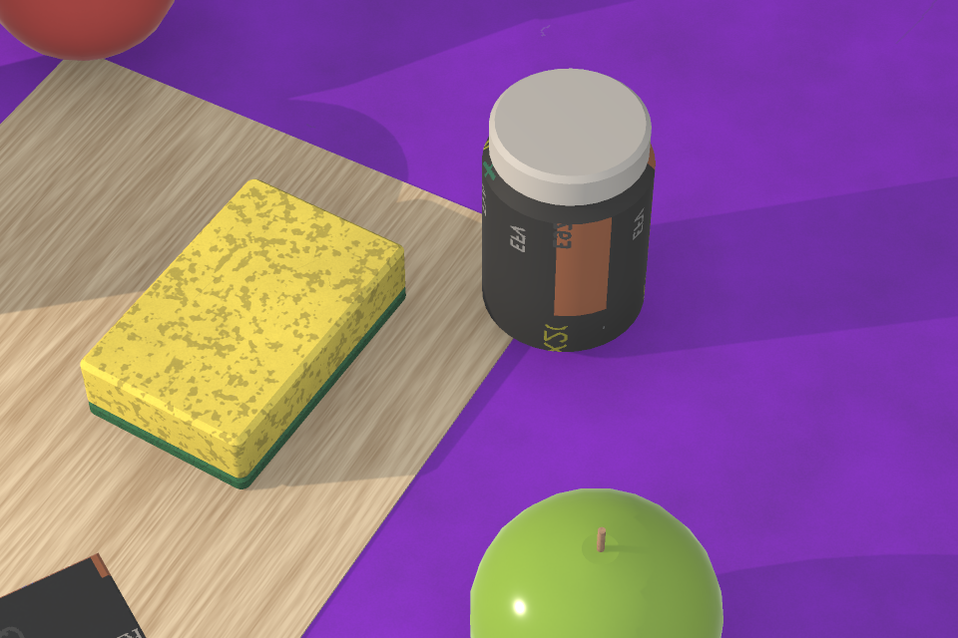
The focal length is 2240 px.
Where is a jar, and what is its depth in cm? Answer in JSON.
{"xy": [566, 209], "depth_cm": 78.7}
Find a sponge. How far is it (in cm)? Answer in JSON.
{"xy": [244, 332], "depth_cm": 81.8}
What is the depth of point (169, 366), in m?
0.808
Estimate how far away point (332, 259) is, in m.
0.840
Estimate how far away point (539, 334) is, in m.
0.836
